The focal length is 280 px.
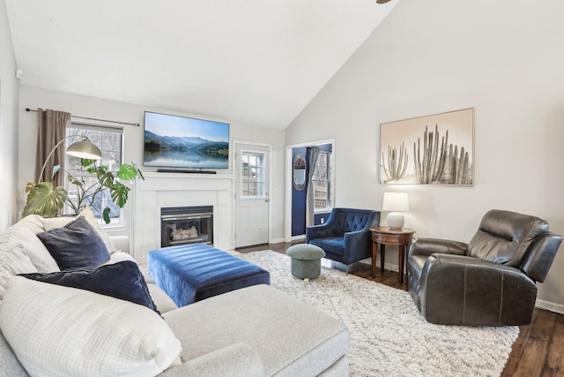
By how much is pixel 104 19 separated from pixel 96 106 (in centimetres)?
129

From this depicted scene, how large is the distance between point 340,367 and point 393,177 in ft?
9.99

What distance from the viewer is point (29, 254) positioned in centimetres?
140

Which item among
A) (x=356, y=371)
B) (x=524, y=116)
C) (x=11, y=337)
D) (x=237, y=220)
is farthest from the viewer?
(x=237, y=220)

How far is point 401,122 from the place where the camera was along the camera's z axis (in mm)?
3895

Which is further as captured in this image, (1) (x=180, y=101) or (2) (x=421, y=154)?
(1) (x=180, y=101)

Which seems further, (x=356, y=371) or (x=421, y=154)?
(x=421, y=154)

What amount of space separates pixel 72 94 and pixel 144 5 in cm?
163

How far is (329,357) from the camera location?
1.36 meters

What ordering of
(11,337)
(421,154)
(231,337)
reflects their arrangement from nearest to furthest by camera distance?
(11,337)
(231,337)
(421,154)

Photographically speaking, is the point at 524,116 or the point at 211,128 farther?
the point at 211,128

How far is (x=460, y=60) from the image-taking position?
11.1 feet

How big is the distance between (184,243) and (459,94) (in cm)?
444

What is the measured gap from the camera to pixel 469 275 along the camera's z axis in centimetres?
231

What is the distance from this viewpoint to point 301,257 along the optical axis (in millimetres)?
3367

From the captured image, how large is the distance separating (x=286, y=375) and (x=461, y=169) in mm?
3220

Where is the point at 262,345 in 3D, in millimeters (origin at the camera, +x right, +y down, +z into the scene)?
(-87, 691, 1245)

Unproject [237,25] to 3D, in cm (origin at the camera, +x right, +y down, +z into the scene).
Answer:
(-54, -199, 346)

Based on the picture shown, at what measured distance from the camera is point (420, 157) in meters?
3.72

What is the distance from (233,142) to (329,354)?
428cm

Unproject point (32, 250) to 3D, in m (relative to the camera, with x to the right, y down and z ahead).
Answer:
(-1.28, 0.32, 1.45)

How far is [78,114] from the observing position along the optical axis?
3.71 m

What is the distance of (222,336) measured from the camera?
1.29 metres
